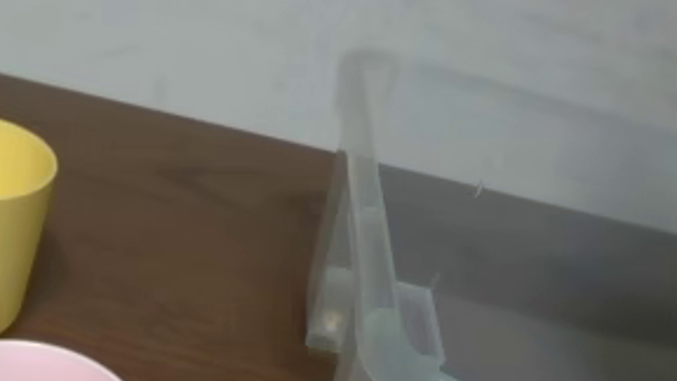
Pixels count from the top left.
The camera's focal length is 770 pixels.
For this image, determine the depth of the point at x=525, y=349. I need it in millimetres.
It's 446 millimetres away.
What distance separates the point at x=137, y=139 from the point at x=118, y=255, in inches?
About 6.0 inches apart.
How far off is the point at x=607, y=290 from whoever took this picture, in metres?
Looks like 0.474 metres.
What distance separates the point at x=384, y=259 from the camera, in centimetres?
22.7 centimetres or so.
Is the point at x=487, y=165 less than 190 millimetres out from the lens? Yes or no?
No
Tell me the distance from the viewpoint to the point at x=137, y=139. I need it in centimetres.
Looks like 55.3 centimetres.
